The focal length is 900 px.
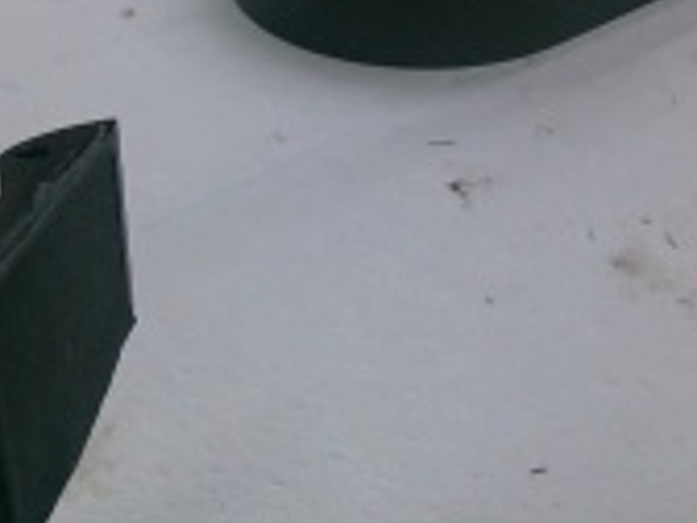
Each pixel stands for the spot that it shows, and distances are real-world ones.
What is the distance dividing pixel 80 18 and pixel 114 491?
0.207 metres

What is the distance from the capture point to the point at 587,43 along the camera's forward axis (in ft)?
1.031

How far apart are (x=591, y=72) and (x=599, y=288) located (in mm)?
103

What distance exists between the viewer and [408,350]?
0.214 meters

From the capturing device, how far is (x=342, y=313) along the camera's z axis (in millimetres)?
222

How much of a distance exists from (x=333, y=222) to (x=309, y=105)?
57 millimetres

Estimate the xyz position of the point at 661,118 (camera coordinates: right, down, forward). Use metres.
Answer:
(0.099, -0.045, 0.280)

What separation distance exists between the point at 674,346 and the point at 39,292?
0.557 ft

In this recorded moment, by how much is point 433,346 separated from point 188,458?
0.201 feet

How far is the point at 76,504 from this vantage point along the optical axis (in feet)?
0.612

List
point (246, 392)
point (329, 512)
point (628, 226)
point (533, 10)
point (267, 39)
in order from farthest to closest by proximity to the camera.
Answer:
point (267, 39) → point (533, 10) → point (628, 226) → point (246, 392) → point (329, 512)

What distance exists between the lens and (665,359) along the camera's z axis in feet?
0.694

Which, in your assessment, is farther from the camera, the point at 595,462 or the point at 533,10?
the point at 533,10

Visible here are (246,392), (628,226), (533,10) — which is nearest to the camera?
(246,392)

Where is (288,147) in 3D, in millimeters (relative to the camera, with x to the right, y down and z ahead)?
(-18, -35, 272)

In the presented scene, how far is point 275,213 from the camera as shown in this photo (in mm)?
250

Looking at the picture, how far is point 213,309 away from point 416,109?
0.102m

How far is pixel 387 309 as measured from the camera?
0.734 feet

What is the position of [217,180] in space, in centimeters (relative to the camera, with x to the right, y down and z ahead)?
(-3.8, -2.4, 26.0)

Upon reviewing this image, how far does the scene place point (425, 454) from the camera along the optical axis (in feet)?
0.637

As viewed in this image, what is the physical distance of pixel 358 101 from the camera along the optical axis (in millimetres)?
288

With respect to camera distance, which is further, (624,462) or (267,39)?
(267,39)
